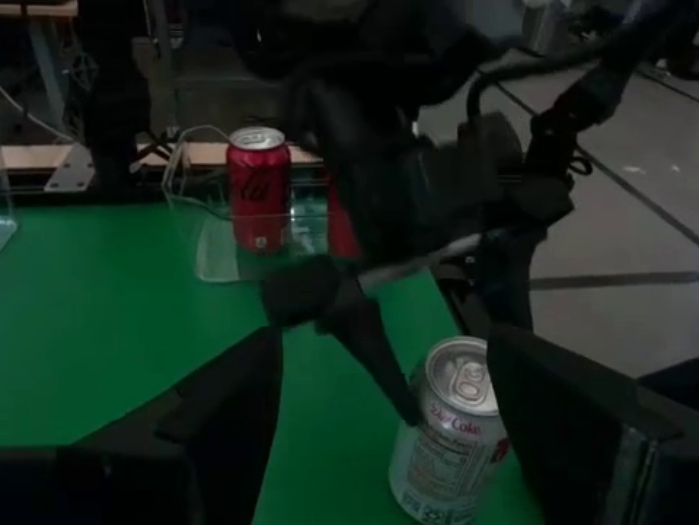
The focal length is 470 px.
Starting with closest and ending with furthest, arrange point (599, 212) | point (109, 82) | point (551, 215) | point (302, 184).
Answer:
point (551, 215)
point (109, 82)
point (302, 184)
point (599, 212)

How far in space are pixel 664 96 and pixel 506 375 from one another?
4.929 meters

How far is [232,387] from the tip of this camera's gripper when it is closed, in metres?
0.044

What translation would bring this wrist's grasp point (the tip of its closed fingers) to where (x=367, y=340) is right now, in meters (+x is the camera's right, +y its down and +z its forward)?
(0.002, 0.022, 0.145)

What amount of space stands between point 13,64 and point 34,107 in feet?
1.000

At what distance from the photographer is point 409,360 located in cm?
42.1

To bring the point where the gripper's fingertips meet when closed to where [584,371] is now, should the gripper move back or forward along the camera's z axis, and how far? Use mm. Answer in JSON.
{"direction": "back", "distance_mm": 29}

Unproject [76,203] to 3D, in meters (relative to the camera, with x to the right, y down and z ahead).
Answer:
(-0.347, -0.075, 0.588)

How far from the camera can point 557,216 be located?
0.287 m

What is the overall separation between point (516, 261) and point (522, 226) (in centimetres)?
2.2

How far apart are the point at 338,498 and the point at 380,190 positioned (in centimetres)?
21.3

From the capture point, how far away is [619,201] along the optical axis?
97.06 inches

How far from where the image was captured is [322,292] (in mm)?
245

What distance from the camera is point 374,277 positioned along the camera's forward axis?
0.886 feet

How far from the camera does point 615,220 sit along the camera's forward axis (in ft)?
7.572

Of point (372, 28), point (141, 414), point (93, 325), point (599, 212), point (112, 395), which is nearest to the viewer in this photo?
point (141, 414)

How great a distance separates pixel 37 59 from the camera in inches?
84.79

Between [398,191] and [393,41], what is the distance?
0.254ft

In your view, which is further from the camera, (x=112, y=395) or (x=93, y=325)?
(x=93, y=325)

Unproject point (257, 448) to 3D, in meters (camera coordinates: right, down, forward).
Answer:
(-0.017, 0.034, 0.085)

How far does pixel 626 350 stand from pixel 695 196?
4.915ft

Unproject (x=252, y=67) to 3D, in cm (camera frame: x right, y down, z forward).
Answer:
(-6.2, -12.3, 29.8)

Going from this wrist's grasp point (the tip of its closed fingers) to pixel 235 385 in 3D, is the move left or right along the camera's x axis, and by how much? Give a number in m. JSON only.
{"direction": "left", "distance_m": 0.026}

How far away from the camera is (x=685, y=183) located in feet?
8.875

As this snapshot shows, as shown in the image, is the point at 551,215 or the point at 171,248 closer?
the point at 551,215

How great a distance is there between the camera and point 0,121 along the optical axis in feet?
8.508
